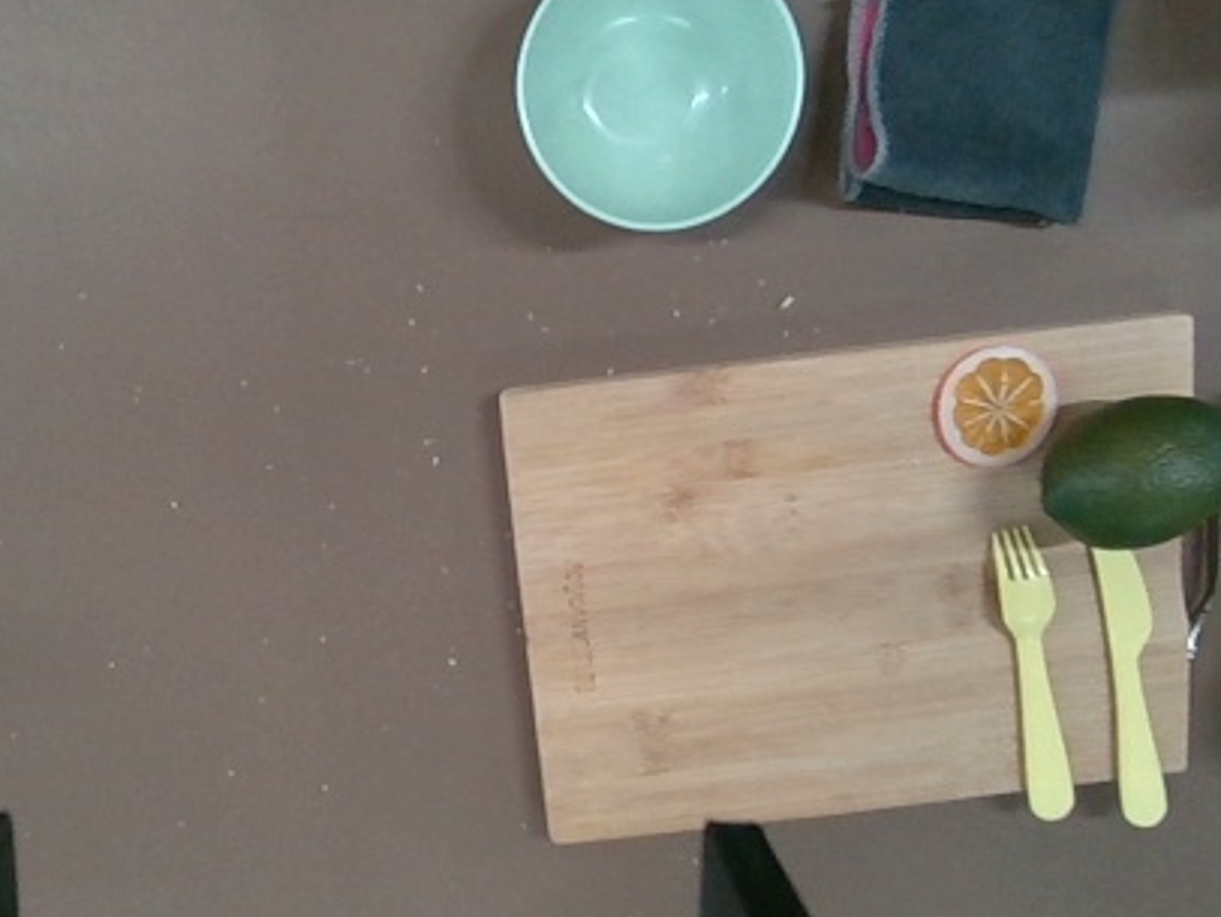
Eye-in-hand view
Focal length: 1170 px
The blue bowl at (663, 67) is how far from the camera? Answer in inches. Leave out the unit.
20.5
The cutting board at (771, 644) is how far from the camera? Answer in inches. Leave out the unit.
22.7
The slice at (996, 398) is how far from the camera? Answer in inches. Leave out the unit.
21.6
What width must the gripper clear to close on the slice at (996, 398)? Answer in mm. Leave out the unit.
57
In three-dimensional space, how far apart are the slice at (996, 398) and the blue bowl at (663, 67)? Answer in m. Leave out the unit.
0.222
